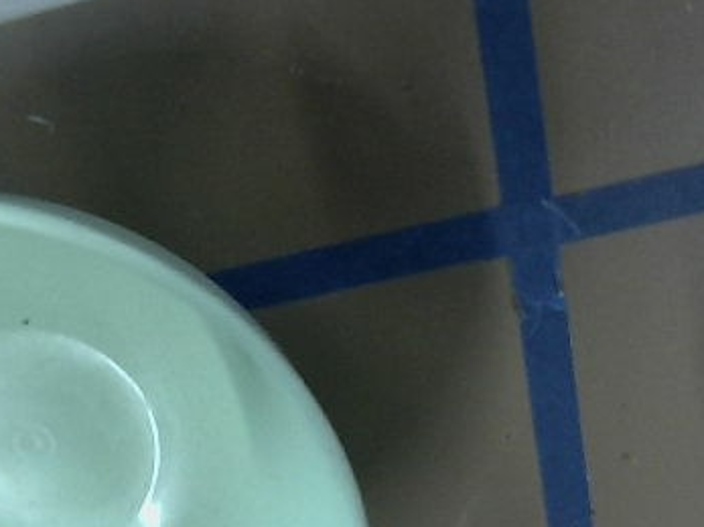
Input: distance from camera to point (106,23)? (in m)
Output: About 0.174 meters.
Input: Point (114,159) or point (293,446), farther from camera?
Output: Point (114,159).
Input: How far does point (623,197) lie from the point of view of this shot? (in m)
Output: About 0.193 meters.
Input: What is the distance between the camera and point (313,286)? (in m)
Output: About 0.191 meters.
